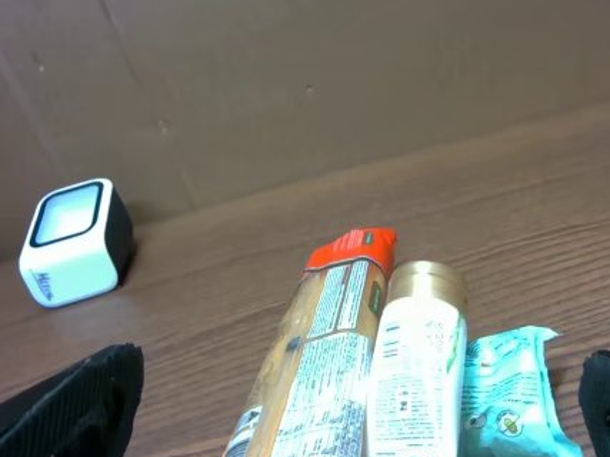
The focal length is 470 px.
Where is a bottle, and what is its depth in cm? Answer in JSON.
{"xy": [420, 342], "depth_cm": 23.5}
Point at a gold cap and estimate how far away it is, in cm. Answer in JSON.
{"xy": [420, 277], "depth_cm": 26.5}
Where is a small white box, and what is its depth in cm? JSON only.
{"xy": [75, 256], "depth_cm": 47.1}
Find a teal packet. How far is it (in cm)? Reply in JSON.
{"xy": [510, 423], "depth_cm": 23.1}
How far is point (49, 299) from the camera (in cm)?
48.3
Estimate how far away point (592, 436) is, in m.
0.09
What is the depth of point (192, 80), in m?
0.56
